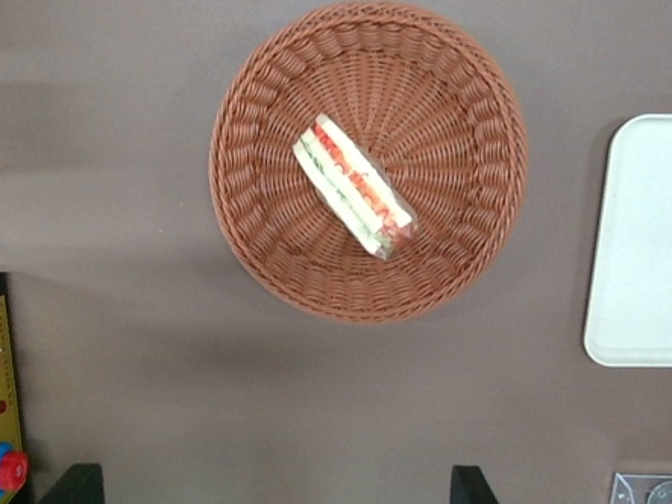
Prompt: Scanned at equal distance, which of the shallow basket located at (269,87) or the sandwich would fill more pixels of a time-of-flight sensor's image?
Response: the shallow basket

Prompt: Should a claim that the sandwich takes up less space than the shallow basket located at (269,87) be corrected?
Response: no

